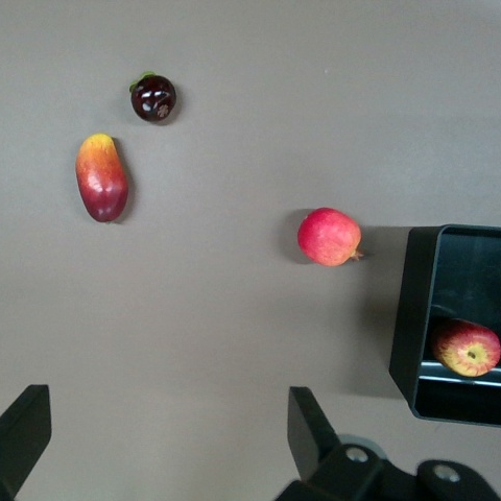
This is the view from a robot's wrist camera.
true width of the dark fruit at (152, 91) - 2.3 inches
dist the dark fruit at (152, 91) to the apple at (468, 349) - 20.7 inches
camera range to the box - 22.2 inches
